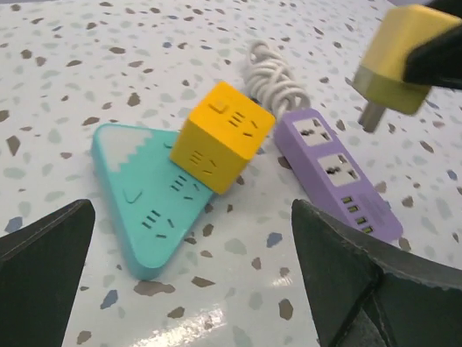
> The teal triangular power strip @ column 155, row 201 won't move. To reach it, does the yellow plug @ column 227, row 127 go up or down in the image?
Down.
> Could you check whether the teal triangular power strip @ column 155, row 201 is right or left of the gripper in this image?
Left.
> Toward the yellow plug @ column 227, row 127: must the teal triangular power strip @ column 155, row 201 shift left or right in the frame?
Right.
